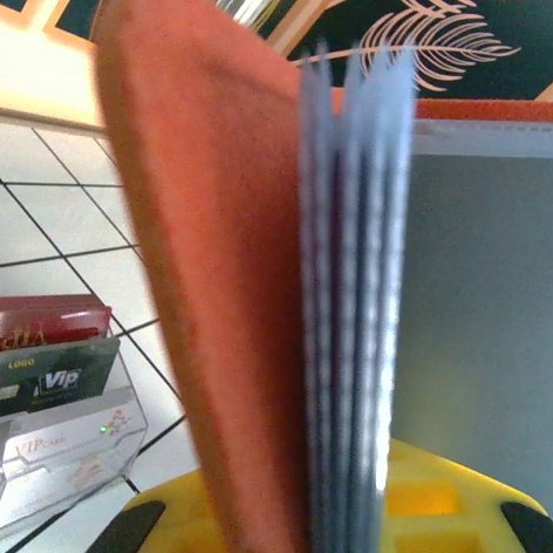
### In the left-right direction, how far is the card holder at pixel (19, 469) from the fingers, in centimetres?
left 17.2 centimetres

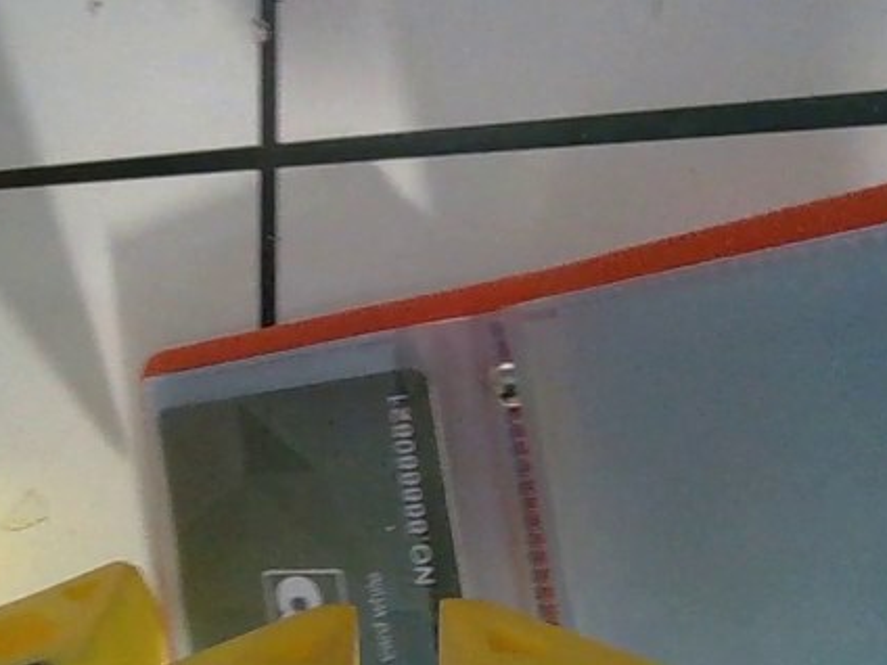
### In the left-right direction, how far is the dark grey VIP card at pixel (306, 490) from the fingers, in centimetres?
left 1.3 centimetres

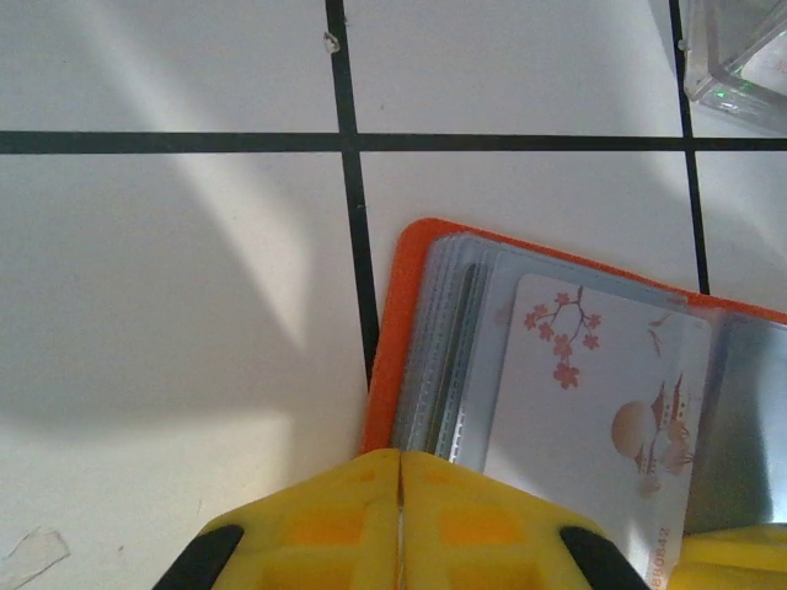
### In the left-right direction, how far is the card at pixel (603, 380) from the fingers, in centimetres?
right 4.5 centimetres

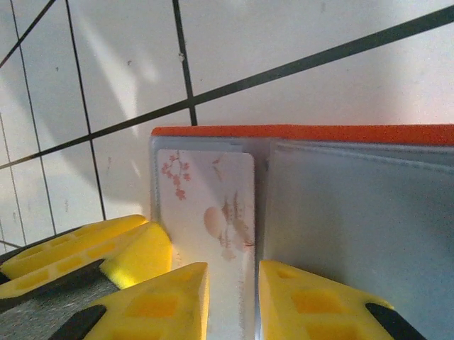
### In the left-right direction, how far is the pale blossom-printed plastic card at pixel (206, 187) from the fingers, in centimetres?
left 1.1 centimetres

